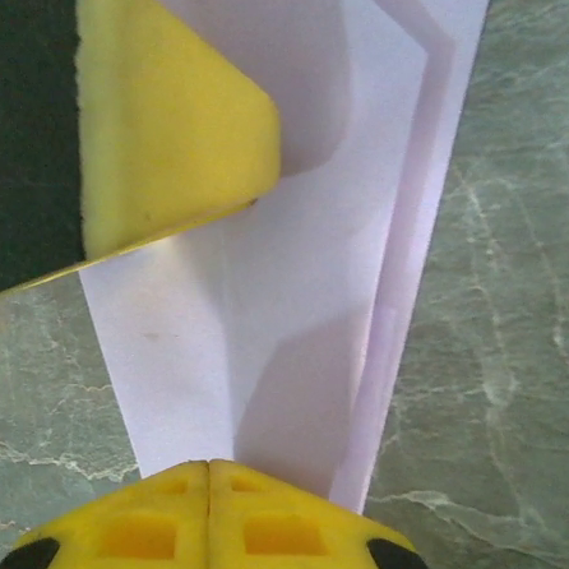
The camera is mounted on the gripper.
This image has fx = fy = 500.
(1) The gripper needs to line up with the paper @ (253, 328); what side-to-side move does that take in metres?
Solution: right: 0.009
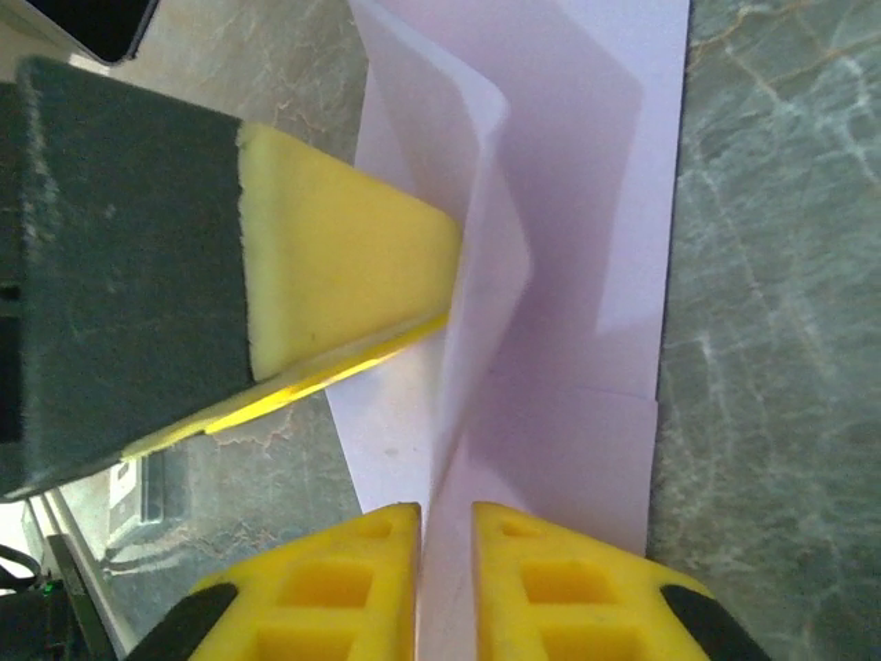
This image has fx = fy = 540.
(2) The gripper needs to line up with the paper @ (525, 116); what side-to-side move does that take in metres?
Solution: right: 0.016
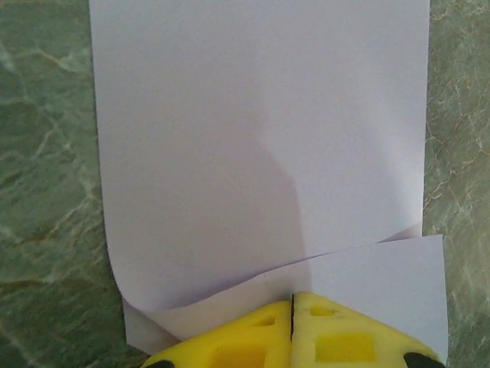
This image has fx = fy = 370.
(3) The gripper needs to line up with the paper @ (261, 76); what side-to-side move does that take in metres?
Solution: left: 0.009
